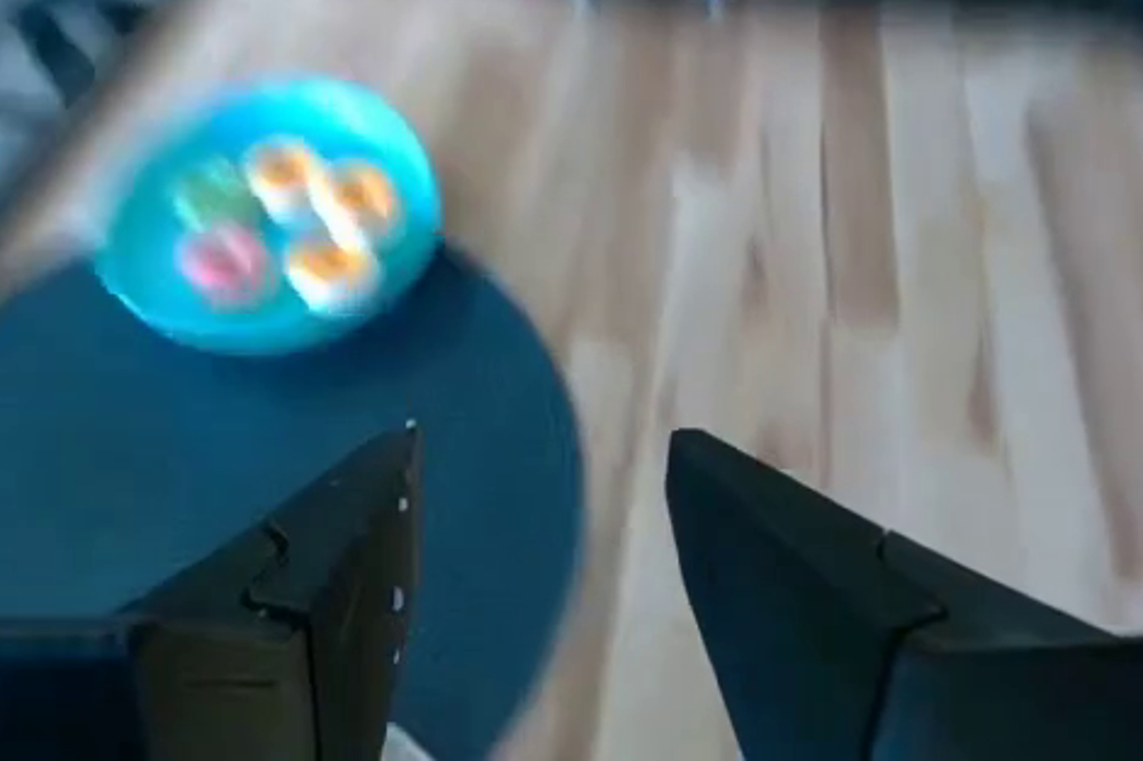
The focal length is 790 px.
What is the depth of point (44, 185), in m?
0.52
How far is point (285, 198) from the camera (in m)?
0.48
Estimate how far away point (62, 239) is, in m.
0.49
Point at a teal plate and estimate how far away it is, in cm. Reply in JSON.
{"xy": [324, 113], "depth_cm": 51.6}
